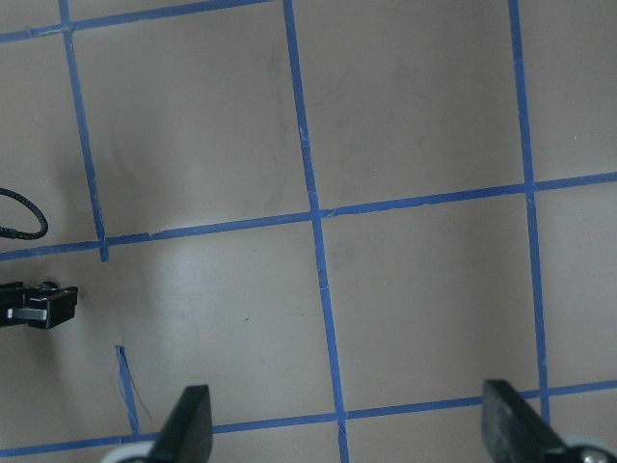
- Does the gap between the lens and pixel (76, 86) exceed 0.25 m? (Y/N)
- Y
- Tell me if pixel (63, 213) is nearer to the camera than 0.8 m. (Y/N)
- Y
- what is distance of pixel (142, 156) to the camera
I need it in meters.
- 0.501 m
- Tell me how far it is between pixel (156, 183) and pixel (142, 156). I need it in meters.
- 0.034 m
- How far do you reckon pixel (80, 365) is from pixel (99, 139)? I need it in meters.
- 0.269 m
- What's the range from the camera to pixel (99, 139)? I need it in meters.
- 0.499 m
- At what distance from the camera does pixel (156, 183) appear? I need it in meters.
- 0.505 m
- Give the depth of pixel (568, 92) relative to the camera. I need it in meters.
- 0.482 m
